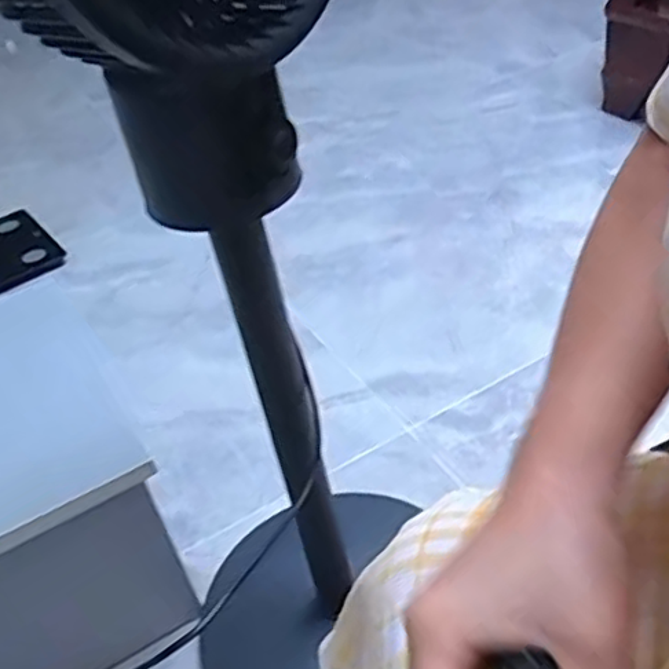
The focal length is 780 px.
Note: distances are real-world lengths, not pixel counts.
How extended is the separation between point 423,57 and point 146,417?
4.458ft

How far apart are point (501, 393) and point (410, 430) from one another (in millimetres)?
128

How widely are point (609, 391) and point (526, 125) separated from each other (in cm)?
136.1

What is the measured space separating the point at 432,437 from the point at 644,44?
88.9cm

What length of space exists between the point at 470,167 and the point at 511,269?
37.9cm

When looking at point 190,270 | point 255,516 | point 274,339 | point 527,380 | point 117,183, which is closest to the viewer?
point 274,339

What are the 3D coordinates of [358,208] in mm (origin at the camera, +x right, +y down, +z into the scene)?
(46, -235, 1452)

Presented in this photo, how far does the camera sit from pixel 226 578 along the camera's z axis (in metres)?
0.835

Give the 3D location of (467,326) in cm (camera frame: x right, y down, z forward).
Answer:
(19.1, -1.1, 111.6)

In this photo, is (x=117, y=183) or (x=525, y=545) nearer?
(x=525, y=545)

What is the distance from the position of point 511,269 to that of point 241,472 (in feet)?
1.729

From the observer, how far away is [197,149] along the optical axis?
1.487ft

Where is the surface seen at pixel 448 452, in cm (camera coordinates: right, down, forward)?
(13.8, 14.3, 94.7)

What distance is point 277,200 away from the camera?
47.0 cm

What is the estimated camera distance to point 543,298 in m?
1.129

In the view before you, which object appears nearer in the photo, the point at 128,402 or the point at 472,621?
the point at 472,621

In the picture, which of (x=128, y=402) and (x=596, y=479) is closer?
(x=596, y=479)

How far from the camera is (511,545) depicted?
285mm

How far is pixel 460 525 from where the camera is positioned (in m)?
0.413

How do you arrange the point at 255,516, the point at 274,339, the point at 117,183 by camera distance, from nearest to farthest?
the point at 274,339 → the point at 255,516 → the point at 117,183

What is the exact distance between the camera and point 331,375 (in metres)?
1.064

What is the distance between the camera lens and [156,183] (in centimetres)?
45.8

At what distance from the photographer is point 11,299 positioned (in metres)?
1.344
